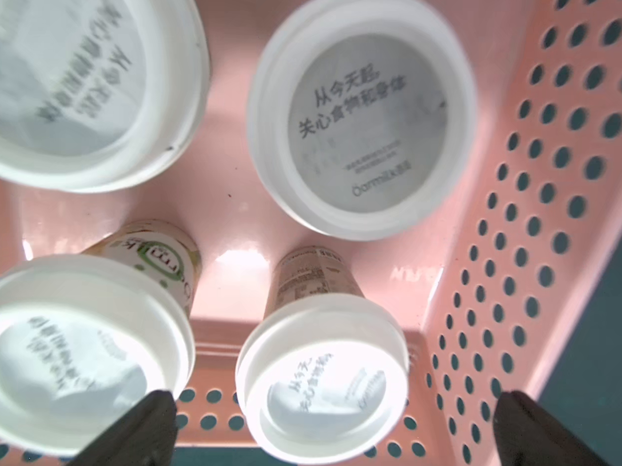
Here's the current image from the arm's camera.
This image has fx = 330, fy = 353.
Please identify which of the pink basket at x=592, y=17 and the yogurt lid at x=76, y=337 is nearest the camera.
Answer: The yogurt lid
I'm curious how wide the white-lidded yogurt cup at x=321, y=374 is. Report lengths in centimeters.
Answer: 6.6cm
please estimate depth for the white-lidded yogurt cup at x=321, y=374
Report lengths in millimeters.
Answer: 127mm
